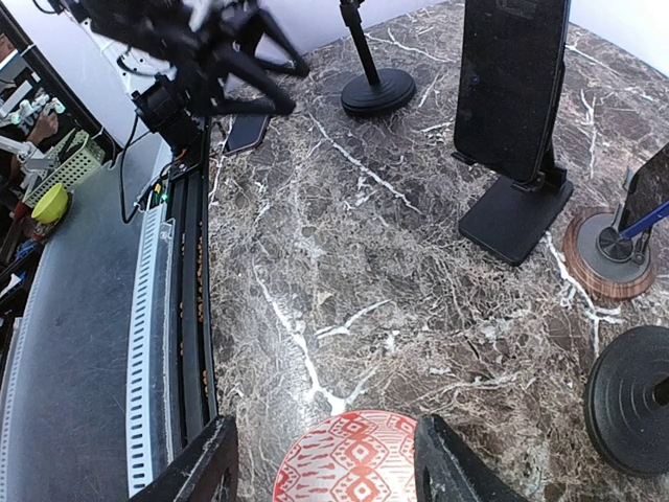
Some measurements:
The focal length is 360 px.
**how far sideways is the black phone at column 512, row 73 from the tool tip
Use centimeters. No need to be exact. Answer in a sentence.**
The horizontal offset in the image from the tool tip to the black phone at column 512, row 73 is 12 centimeters right.

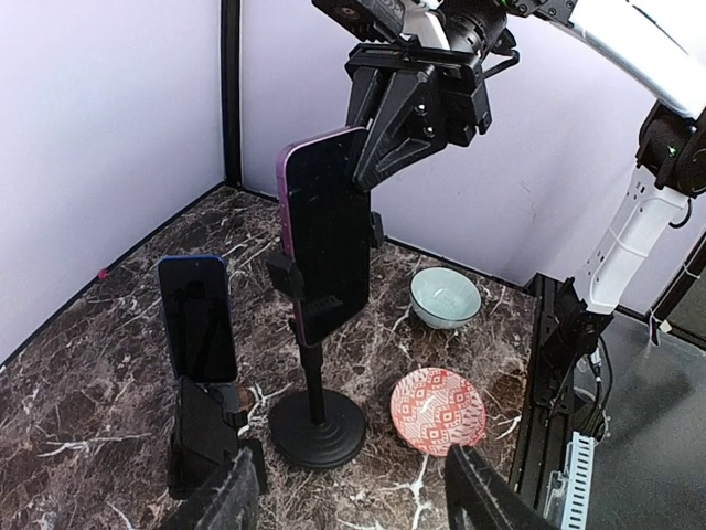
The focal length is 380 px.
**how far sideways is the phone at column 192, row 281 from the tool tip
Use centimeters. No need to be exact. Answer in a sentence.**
The horizontal offset in the image from the tool tip to the phone at column 192, row 281 is 15 centimeters left.

